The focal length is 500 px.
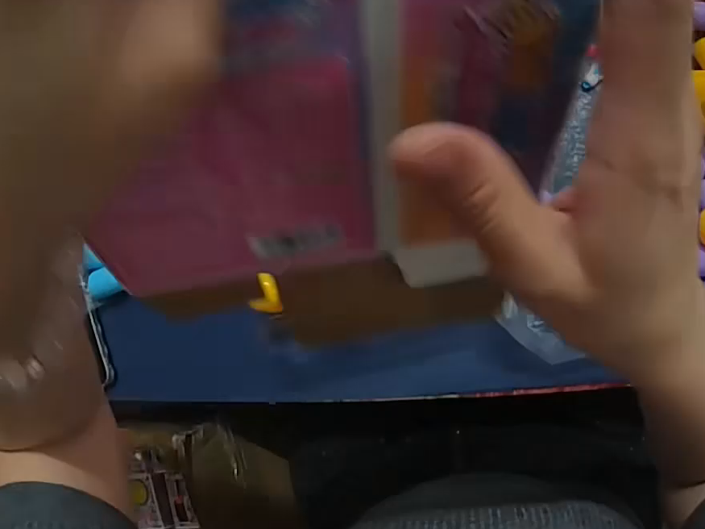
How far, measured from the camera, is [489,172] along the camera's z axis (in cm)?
10.7

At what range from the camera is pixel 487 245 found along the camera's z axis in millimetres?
116

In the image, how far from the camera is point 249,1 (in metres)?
0.11

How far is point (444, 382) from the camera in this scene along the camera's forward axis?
0.41m

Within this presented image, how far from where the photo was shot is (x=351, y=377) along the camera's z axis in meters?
0.43

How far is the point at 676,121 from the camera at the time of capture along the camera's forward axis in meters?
0.09

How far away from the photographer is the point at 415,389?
0.42 meters
